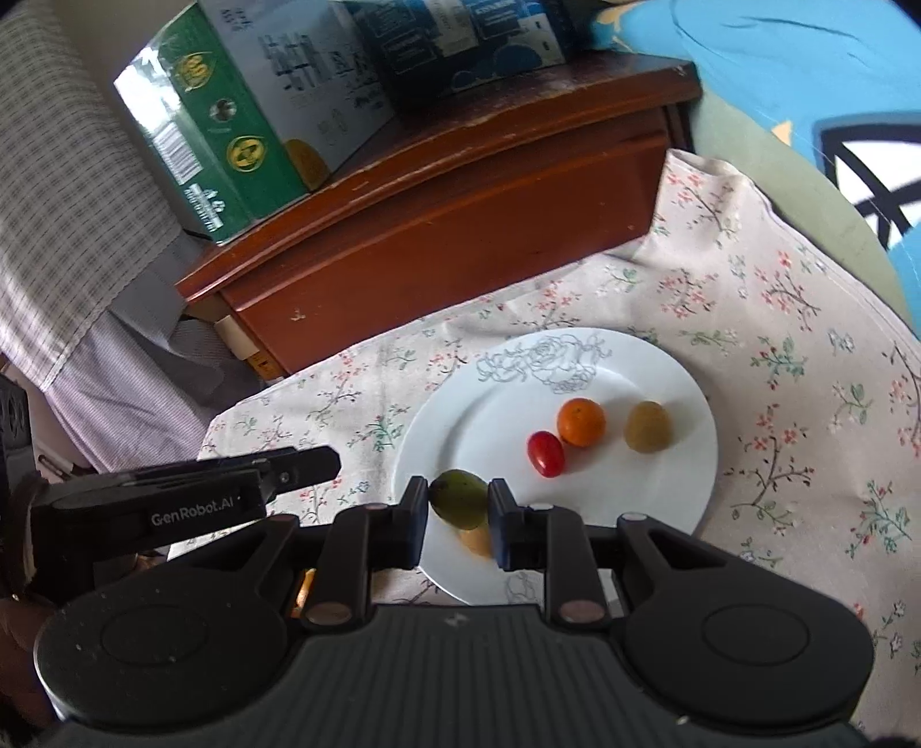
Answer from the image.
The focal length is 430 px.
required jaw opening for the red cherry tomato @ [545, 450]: 20 mm
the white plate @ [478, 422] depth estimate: 297 mm
